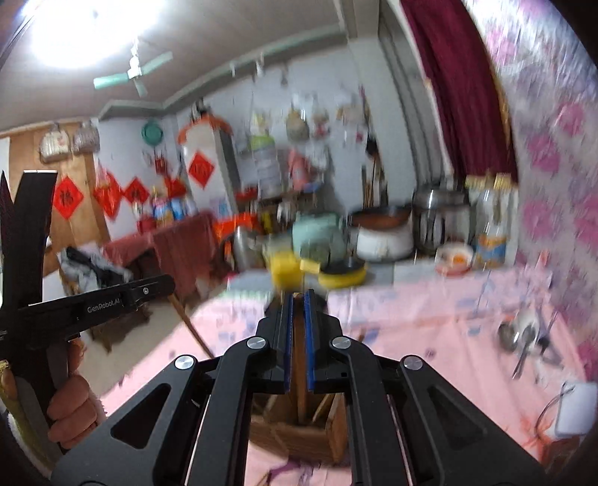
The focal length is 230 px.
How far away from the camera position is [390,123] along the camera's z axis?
184.6cm

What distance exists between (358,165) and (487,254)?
6.315 feet

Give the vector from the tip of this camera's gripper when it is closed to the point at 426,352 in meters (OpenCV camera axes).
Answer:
(0.237, 0.177, 0.217)

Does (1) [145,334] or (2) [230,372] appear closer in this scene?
(2) [230,372]

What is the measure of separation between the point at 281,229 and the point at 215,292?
2.954 feet

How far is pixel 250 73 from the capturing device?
2086 millimetres

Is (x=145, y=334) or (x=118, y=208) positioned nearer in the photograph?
(x=145, y=334)

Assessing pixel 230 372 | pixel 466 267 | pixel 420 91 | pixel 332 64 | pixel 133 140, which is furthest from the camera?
pixel 133 140

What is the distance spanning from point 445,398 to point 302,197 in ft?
7.16

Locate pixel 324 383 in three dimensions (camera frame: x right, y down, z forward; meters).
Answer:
(0.008, 0.046, 0.063)

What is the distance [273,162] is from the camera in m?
2.13

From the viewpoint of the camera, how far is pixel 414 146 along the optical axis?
73.02 inches

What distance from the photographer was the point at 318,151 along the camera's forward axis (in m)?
2.23

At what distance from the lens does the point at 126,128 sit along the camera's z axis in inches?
79.43

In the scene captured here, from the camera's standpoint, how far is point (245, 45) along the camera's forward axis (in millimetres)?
1542

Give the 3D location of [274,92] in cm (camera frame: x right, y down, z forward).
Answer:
(-27.8, -166.1, 221.2)

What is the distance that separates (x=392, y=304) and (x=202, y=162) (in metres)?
2.48

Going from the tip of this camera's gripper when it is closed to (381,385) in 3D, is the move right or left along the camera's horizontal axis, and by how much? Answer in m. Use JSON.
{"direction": "right", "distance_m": 0.023}

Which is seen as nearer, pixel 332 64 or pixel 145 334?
pixel 145 334

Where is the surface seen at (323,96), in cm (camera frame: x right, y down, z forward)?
(25.8, -150.5, 209.0)

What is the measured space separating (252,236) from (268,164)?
1.30 metres

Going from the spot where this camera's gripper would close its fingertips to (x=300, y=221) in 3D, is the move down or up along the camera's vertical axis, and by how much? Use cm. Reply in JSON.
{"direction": "up", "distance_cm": 11.0}

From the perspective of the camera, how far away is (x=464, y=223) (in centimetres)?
68.1

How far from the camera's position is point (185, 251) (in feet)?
5.86

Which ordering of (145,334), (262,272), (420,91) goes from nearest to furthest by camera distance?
1. (262,272)
2. (145,334)
3. (420,91)

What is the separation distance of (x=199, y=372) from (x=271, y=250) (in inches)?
35.77

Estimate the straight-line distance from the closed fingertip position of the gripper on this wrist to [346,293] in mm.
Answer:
504
